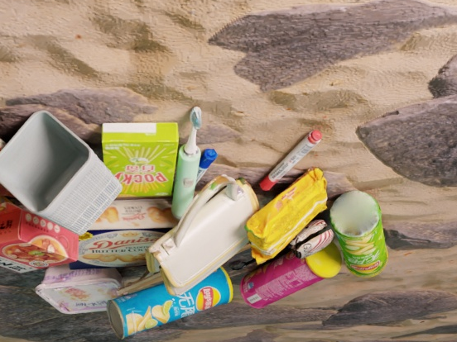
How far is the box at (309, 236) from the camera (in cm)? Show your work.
Edge pixels: (294, 254), (329, 225)
Real size parallel to the image plane ≈ 6.6 cm
Apparent size = √((329 - 294)² + (254 - 225)²) = 45 px
Focal length ≈ 760 px
Distance = focal length · real size / apparent size = 760 · 6.6 / 45 = 111.5 cm
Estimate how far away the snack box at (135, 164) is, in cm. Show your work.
Edge pixels: (102, 159), (176, 159)
Real size parallel to the image plane ≈ 8.8 cm
Apparent size = 176 - 102 = 74 px
Distance = focal length · real size / apparent size = 760 · 8.8 / 74 = 90.4 cm
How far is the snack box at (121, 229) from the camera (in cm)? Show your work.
Edge pixels: (82, 266), (167, 201)
Real size parallel to the image plane ≈ 15.7 cm
Apparent size = √((167 - 82)² + (266 - 201)²) = 107 px
Distance = focal length · real size / apparent size = 760 · 15.7 / 107 = 111.5 cm
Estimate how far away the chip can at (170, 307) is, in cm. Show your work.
Edge pixels: (109, 320), (230, 280)
Real size parallel to the image plane ≈ 21.8 cm
Apparent size = √((230 - 109)² + (320 - 280)²) = 127 px
Distance = focal length · real size / apparent size = 760 · 21.8 / 127 = 130.5 cm
